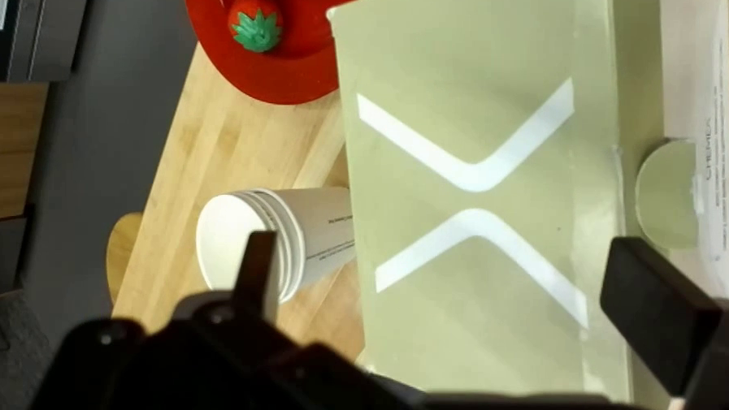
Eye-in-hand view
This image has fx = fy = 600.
### Now determine: the paper cups near (226, 243) or pixel (362, 101), which is farther from the camera?
That's the paper cups near (226, 243).

### distance camera pixel (67, 200)
In centimetres, please.
Its depth is about 292.5cm.

### How far back from the lens is pixel (192, 92)? In centimetres, please.
Approximately 57.5cm.

### How much distance separates the camera from pixel (666, 245)? In centimetres, please.
17.6cm, roughly.

### How far is pixel (615, 309) from me, looking through this camera? In centimetres, please.
15.9cm, roughly.

### Tell me the distance from the viewpoint to pixel (99, 176). In centimetres, please.
267.9cm from the camera.

